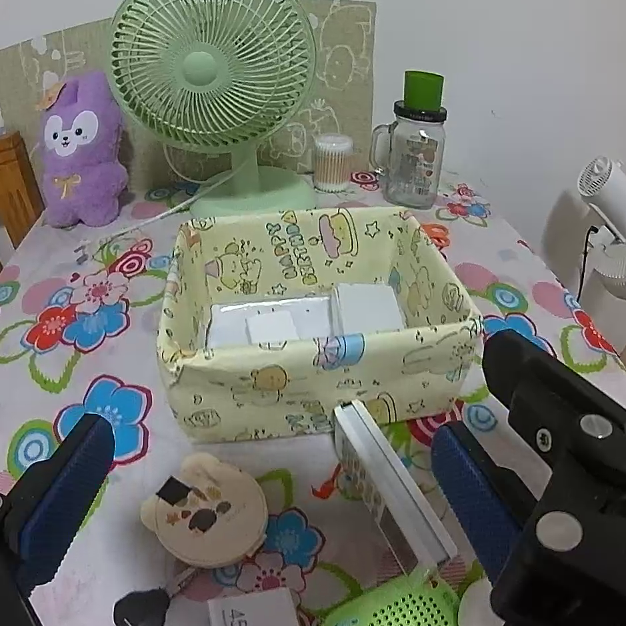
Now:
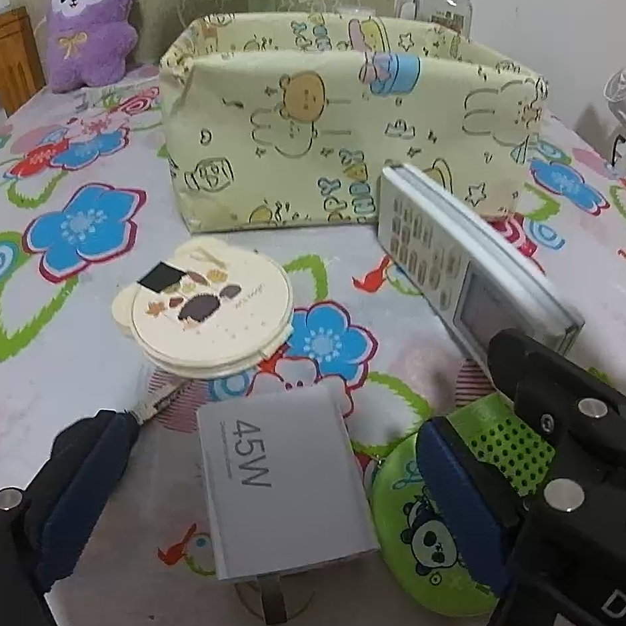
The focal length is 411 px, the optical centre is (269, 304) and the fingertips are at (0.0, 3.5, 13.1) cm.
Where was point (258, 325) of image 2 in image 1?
[243, 536]
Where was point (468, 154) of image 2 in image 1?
[408, 386]
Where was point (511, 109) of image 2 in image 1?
[446, 352]
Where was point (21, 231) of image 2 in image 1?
[50, 421]
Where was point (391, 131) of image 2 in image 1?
[341, 386]
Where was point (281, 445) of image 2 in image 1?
[258, 624]
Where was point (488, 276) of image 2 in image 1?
[395, 521]
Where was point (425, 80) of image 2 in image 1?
[368, 354]
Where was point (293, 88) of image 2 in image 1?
[261, 375]
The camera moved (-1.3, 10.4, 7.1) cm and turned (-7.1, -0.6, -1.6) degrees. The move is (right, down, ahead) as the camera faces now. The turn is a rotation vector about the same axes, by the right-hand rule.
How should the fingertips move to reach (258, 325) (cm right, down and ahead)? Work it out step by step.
Same point in image 1: (243, 536)
Lens distortion: too large to triangulate
Depth: about 16.7 cm
Right of the camera = (x - centre x) * depth / focal length = (258 - 269) * 16.7 / 411 = -0.4 cm
Down from the camera = (y - centre y) * depth / focal length = (325 - 304) * 16.7 / 411 = 0.9 cm
From the fingertips = (right, down, depth) - fingertips = (-0.4, 0.9, 16.7) - (0.0, 3.5, 13.1) = (-0.4, -2.6, 3.6) cm
Between the fingers? no
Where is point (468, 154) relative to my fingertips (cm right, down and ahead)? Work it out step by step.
Same point in image 1: (408, 386)
Lens distortion: too large to triangulate
Depth: about 19.0 cm
Right of the camera: about 10.6 cm
Down from the camera: about -8.0 cm
From the fingertips = (right, down, depth) - fingertips = (10.6, -8.0, 19.0) - (0.0, 3.5, 13.1) = (10.6, -11.5, 5.9) cm
Between the fingers? no
